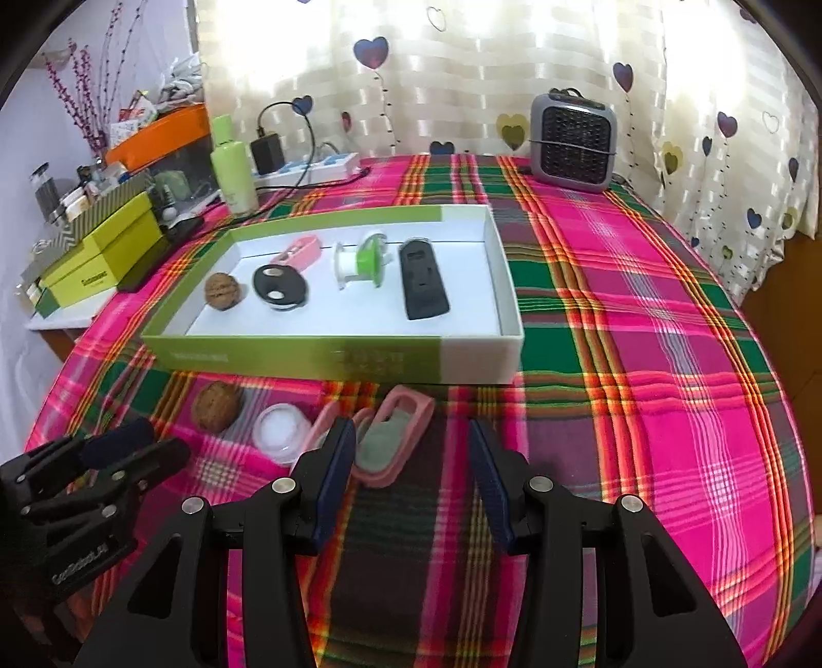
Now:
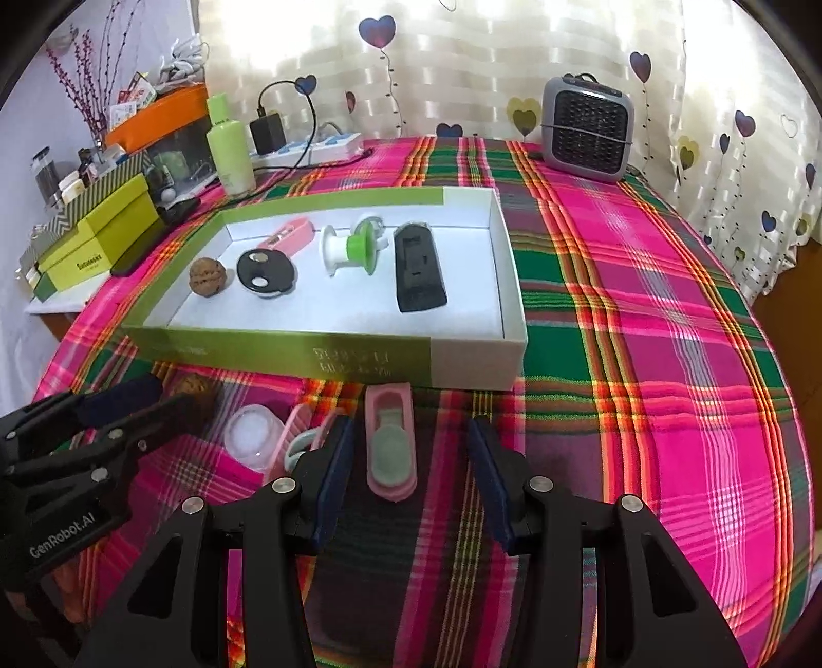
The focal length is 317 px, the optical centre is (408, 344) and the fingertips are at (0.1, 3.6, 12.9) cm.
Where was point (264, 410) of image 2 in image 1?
[291, 408]
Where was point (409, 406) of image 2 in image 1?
[423, 399]
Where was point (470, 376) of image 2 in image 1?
[475, 372]
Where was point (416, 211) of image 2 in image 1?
[417, 227]
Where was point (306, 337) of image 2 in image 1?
[329, 341]
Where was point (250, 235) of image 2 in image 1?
[260, 252]
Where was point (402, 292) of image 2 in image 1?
[409, 301]
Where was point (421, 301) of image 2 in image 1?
[427, 309]
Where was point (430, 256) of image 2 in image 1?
[434, 268]
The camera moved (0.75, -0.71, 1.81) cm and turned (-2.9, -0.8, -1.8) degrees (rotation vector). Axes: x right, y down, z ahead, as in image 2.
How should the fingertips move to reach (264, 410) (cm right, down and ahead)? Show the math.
Same point in image 1: (291, 408)
Lens distortion: too large to triangulate
Depth by eye ≈ 12.3 cm
Right of the camera ≈ -6.1 cm
Down from the camera ≈ 2.8 cm
From the fingertips = (right, down, depth) - fingertips = (-6.1, 2.8, 12.3) - (0.1, 3.6, 12.9) = (-6.2, -0.8, -0.6) cm
Between the fingers? no
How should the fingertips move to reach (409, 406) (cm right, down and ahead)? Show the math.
Same point in image 1: (423, 399)
Lens distortion: small
Without the rotation = (423, 399) rotated by (2.9, 0.8, 1.8) degrees = (426, 383)
Parallax in y = 383 - 406 = -23 px
Pixels from centre = 383 - 344 = 39 px
Depth = (focal length × move down - pixels from centre × move ahead) / parallax = (317 × (-0.71) - 39 × 1.81) / (-23) = (-225.07 - 70.59) / (-23) = -295.66 / (-23) = 12.9 cm
Right of the camera = (x - centre x) × depth / focal length = (409 - 408) × 12.9 / 317 = 0.0 cm
Down from the camera = (y - centre y) × depth / focal length = (406 - 344) × 12.9 / 317 = 2.5 cm
From the fingertips = (right, down, depth) - fingertips = (0.0, 2.5, 12.9) - (0.1, 3.6, 12.9) = (-0.1, -1.1, 0.0) cm
Between the fingers? maybe
